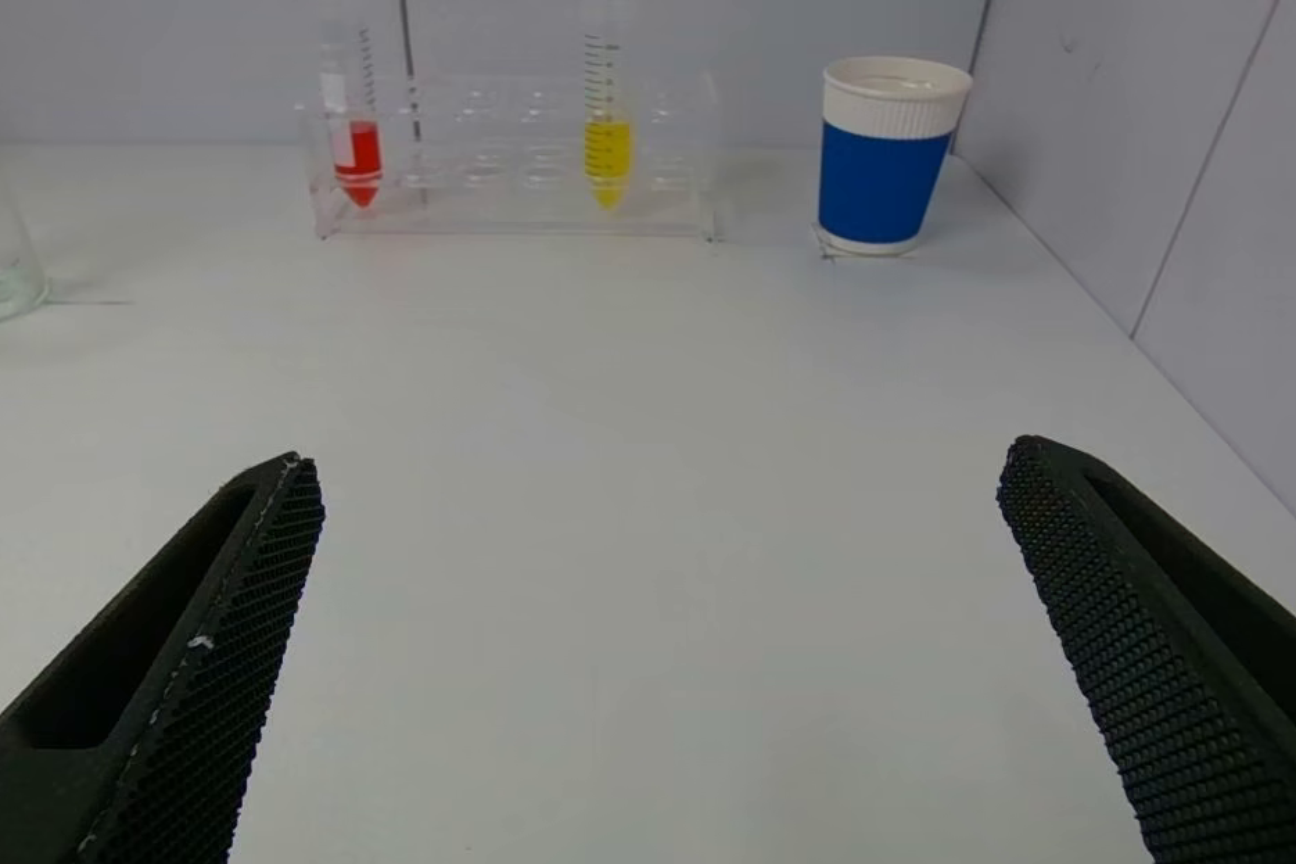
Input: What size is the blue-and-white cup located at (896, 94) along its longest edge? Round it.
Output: Roughly 4 in
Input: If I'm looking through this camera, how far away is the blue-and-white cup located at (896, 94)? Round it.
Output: Roughly 18 in
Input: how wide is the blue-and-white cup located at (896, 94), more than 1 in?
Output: Yep
